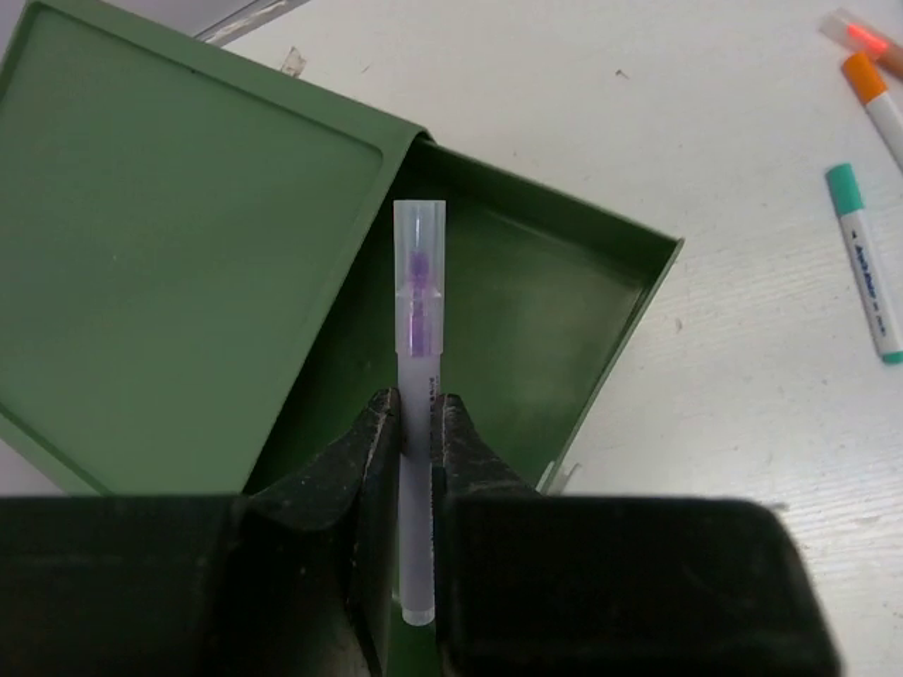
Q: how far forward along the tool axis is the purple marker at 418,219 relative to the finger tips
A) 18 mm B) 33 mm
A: B) 33 mm
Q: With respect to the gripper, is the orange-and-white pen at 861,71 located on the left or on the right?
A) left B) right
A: B) right
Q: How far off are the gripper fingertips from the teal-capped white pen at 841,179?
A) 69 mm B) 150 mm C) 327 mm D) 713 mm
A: C) 327 mm
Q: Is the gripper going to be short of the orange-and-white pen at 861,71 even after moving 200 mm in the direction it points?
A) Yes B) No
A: A) Yes
